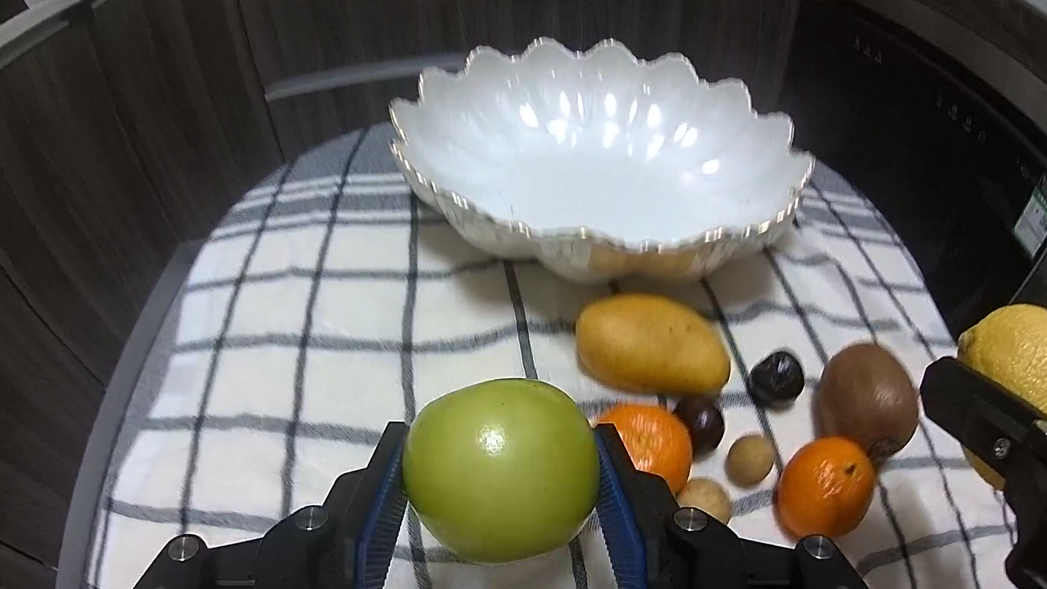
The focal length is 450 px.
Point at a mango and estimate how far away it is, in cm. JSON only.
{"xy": [653, 344], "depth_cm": 19.1}
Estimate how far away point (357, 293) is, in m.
0.259
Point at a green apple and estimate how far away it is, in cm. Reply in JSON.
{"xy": [500, 471], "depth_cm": 8.6}
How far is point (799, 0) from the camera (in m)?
0.517
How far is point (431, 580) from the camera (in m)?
0.157
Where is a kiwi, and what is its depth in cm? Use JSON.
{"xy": [869, 401], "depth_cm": 15.3}
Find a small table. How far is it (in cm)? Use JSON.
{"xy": [300, 335], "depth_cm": 23.9}
